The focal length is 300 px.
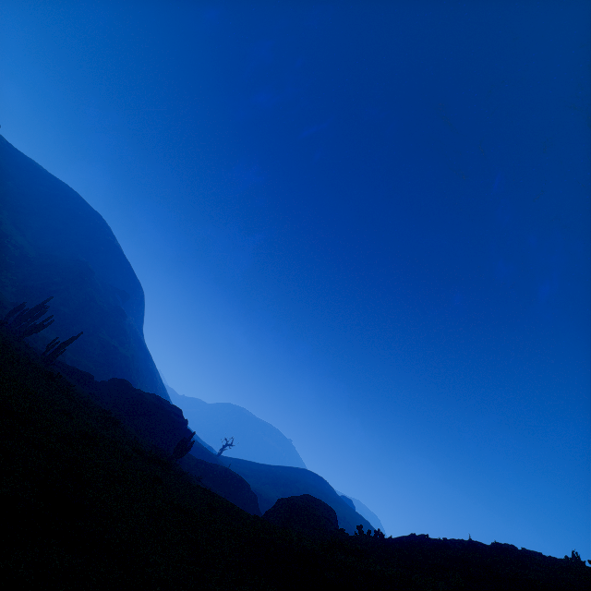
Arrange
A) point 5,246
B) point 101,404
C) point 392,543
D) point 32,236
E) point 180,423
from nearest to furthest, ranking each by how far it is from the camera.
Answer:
1. point 392,543
2. point 101,404
3. point 180,423
4. point 5,246
5. point 32,236

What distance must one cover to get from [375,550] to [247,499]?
39.9 m

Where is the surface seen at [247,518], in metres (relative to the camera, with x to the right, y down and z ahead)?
(-1.65, 7.73, 10.24)

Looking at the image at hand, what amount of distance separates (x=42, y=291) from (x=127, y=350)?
23204mm

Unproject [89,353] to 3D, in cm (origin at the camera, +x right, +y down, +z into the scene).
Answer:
(-4439, 1241, 6356)

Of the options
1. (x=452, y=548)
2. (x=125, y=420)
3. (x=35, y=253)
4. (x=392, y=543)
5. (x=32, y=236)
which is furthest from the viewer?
(x=32, y=236)

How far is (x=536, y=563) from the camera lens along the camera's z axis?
950 centimetres

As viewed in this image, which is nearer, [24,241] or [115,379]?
[115,379]

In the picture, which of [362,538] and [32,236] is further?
[32,236]

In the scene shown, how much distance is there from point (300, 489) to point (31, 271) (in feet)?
271

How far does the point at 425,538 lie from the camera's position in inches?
462

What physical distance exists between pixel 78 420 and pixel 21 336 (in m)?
27.9

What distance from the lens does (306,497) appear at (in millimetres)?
26047

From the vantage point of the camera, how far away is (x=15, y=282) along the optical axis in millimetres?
60000

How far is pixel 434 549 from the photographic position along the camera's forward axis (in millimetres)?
10453

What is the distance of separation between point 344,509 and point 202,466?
53589 mm

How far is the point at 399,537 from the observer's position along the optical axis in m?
12.0

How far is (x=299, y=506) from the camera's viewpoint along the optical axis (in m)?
21.3

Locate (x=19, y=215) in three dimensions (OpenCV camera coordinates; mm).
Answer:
(-71710, -20780, 76875)

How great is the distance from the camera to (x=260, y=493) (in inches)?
2571

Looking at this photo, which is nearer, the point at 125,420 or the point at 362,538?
the point at 362,538

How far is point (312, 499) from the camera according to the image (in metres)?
25.8

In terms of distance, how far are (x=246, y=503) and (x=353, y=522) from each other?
46772 mm
